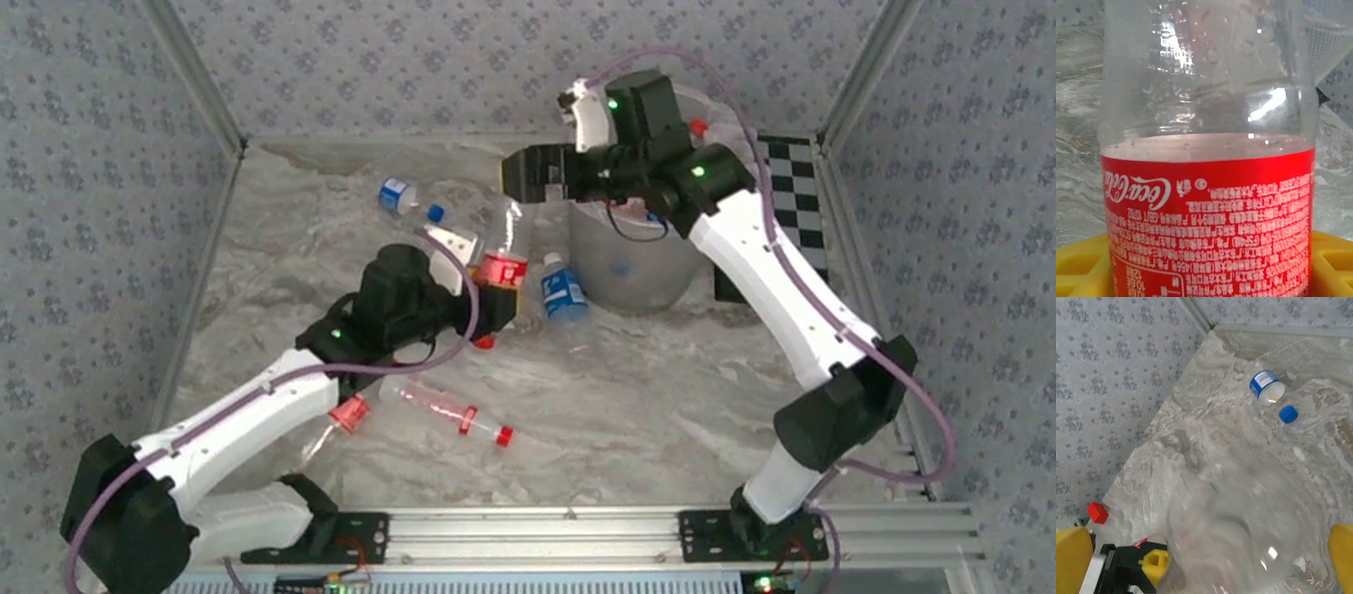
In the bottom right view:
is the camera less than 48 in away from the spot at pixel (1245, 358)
Yes
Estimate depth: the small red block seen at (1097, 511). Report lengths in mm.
641 mm
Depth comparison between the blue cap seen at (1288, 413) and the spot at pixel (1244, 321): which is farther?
The spot at pixel (1244, 321)
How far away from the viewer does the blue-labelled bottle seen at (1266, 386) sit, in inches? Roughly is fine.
18 in
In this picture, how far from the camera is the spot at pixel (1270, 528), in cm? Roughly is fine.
41 cm
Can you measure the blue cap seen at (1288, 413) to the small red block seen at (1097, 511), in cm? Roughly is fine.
54 cm
